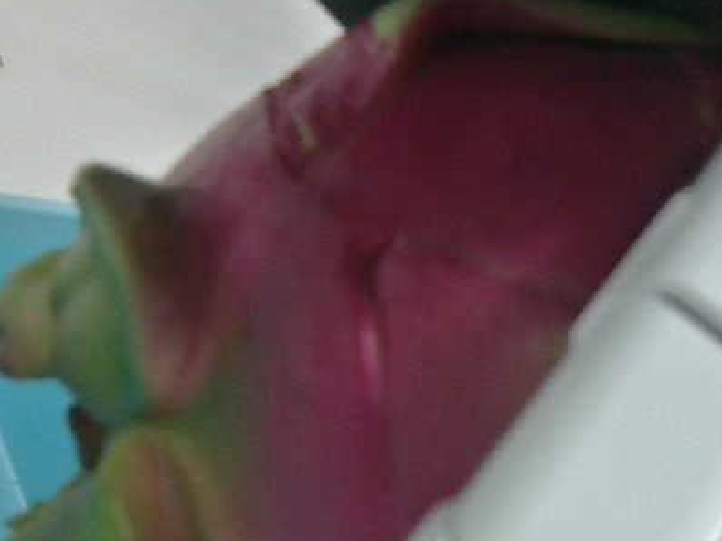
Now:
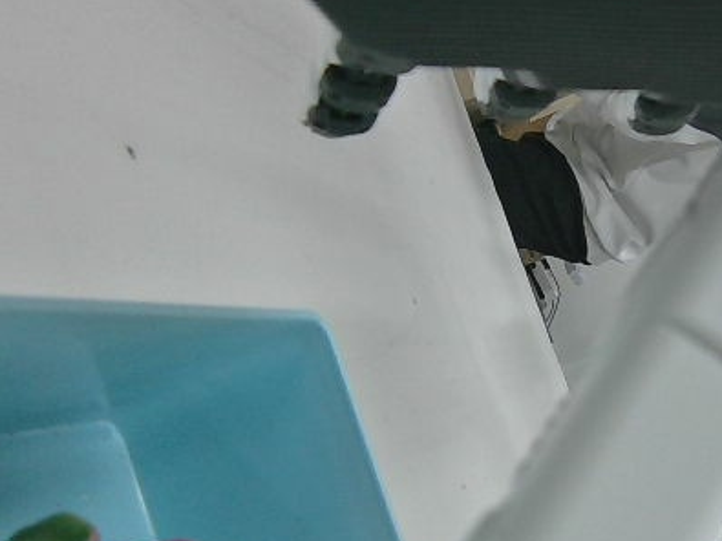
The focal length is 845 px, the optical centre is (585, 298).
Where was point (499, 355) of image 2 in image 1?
hidden
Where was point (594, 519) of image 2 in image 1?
moved
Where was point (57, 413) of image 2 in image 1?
out of view
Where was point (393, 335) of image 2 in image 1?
hidden
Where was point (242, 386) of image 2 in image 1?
hidden
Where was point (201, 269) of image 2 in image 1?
hidden
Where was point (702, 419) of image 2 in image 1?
moved
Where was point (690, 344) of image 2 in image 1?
moved
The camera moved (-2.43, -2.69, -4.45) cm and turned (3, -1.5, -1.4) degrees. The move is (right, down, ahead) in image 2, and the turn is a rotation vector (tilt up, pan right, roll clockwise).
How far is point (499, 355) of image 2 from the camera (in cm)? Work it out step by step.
Match in image 1: hidden, so can't triangulate
Estimated depth ≈ 103.7 cm
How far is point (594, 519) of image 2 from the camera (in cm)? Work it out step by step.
Match in image 1: it moved, so can't triangulate
Estimated depth ≈ 7.0 cm
